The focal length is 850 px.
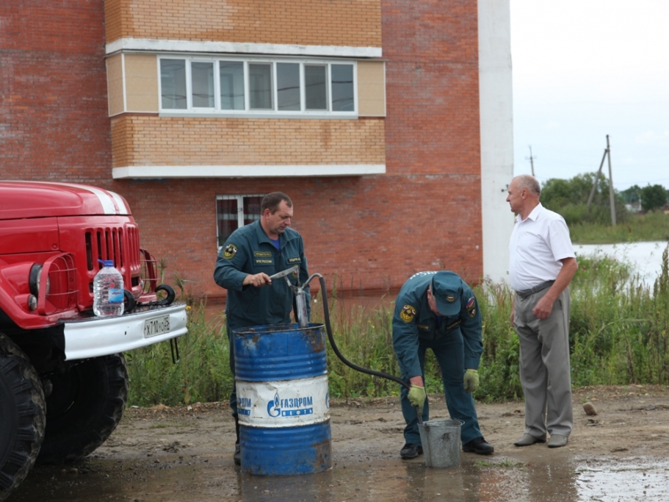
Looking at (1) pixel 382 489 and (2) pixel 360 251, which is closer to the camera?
(1) pixel 382 489

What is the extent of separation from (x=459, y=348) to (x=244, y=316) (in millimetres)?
1570

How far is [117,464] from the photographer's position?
6.39 meters

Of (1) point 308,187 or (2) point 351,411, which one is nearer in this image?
(2) point 351,411

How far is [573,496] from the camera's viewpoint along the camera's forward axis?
5.06m

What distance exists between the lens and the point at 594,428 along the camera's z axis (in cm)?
708

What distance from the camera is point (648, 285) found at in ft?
33.7

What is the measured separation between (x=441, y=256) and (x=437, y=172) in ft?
6.75

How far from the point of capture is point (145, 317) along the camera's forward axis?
511 cm

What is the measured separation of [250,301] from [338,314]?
368 centimetres

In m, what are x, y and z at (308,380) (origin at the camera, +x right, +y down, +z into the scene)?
(-0.18, 0.87, 5.69)

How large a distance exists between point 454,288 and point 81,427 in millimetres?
2965

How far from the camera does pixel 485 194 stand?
21.3m

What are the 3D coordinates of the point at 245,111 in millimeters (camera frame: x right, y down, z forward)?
(-1928, -3028, 18435)

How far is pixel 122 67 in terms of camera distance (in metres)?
17.6

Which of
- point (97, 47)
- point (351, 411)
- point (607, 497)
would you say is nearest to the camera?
point (607, 497)

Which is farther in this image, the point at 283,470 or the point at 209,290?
the point at 209,290

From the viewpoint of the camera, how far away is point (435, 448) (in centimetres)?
577

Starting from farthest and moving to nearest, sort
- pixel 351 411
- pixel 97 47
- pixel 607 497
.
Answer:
1. pixel 97 47
2. pixel 351 411
3. pixel 607 497

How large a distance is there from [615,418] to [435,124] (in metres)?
14.1

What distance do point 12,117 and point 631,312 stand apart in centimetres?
1326

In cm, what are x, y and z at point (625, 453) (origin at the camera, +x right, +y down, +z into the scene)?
(209, 146, 608)

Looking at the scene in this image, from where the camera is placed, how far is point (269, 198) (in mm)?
6159
